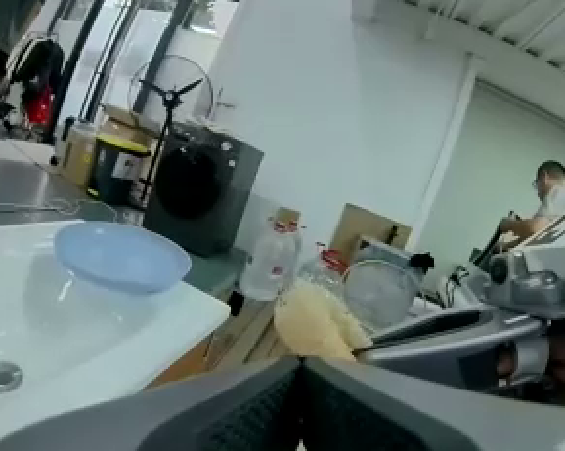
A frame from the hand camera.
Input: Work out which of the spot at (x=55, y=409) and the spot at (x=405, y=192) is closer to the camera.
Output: The spot at (x=55, y=409)
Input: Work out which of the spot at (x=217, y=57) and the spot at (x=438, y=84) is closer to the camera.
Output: The spot at (x=438, y=84)
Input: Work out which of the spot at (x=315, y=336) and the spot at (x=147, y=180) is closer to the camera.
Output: The spot at (x=315, y=336)
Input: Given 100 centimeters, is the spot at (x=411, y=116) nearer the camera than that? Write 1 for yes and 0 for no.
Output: 0
